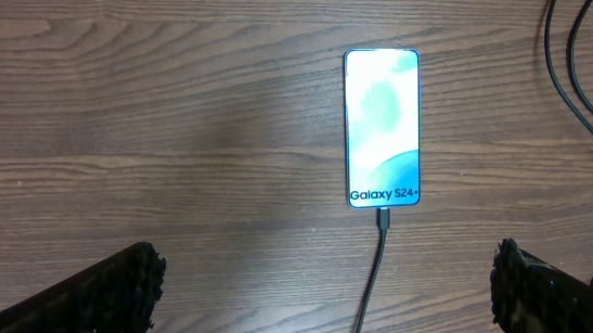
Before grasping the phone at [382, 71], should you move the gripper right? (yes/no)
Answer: Yes.
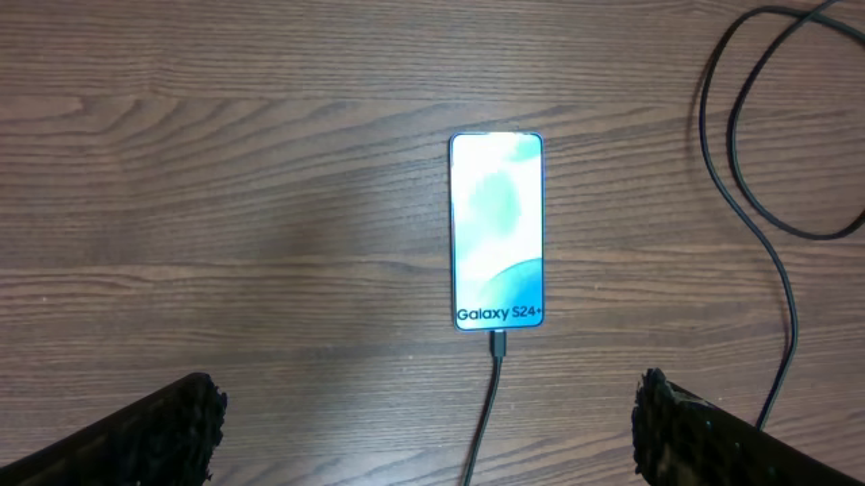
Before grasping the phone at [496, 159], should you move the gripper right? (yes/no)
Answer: Yes.
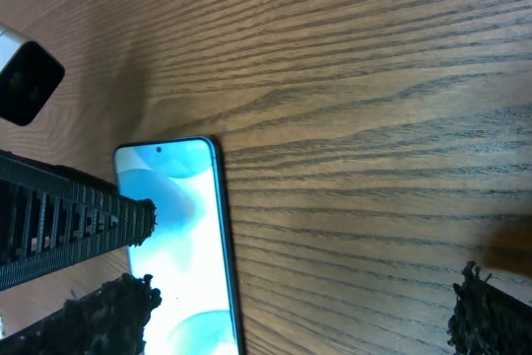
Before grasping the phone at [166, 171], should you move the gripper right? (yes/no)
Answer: No.
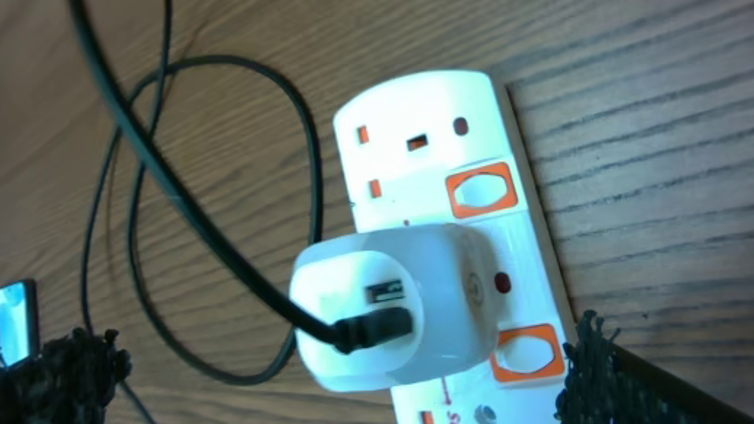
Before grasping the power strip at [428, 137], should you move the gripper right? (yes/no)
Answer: Yes.
